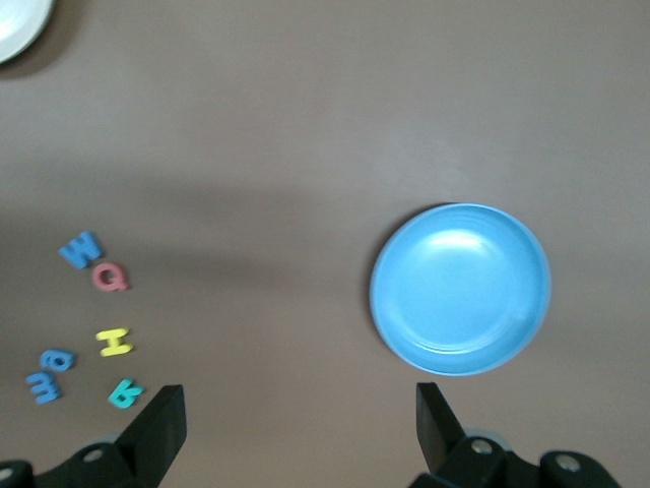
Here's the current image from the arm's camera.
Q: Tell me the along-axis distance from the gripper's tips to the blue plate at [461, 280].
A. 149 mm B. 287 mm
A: B
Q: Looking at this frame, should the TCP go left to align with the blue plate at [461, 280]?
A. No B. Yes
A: A
